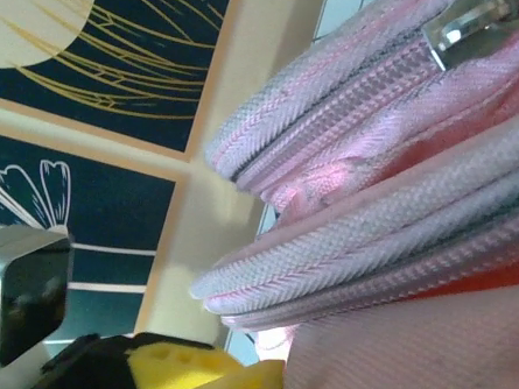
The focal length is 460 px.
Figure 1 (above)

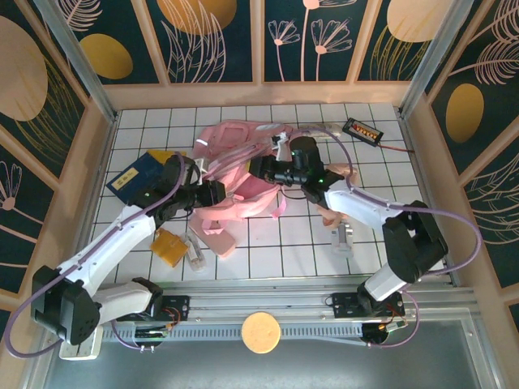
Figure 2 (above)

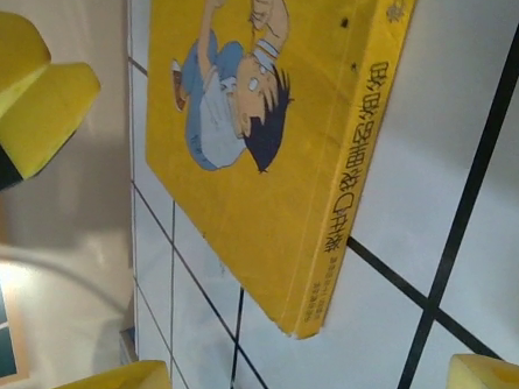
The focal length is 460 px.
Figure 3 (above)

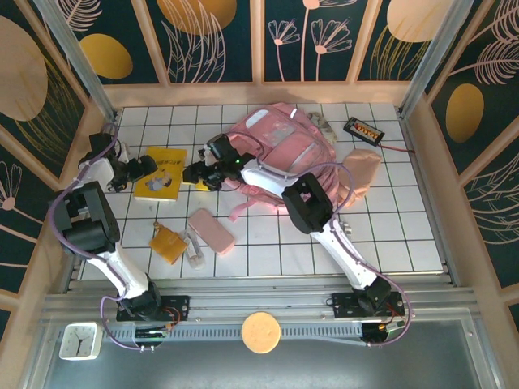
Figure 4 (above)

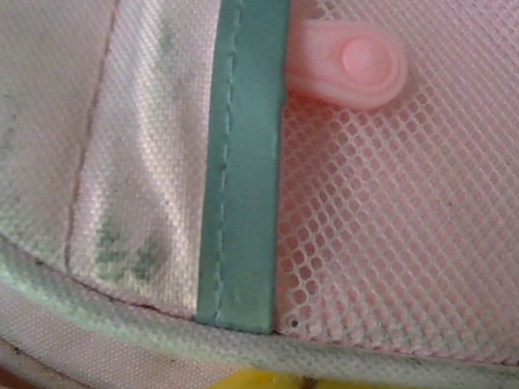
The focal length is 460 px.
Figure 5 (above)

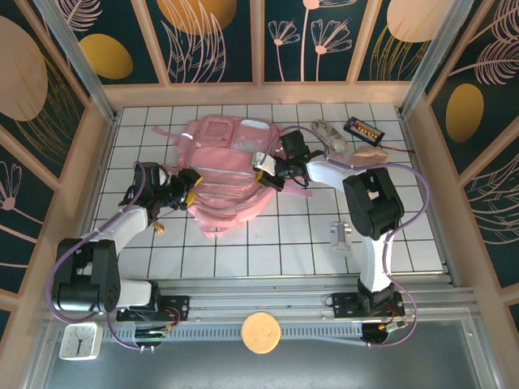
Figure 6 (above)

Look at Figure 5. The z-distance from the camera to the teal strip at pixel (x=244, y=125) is 7.5 cm.
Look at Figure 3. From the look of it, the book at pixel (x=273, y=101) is 15.0 cm from the camera.
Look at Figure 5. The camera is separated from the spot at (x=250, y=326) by 7.0 cm.
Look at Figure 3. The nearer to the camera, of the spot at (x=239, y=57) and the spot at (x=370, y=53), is the spot at (x=370, y=53).
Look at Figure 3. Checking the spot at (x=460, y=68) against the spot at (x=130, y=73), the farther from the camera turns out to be the spot at (x=130, y=73).
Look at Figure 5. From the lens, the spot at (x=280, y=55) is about 7.7 cm away.
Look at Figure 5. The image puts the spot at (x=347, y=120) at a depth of 7.9 cm.
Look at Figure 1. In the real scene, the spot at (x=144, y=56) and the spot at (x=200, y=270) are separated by 31.5 cm, point to point.
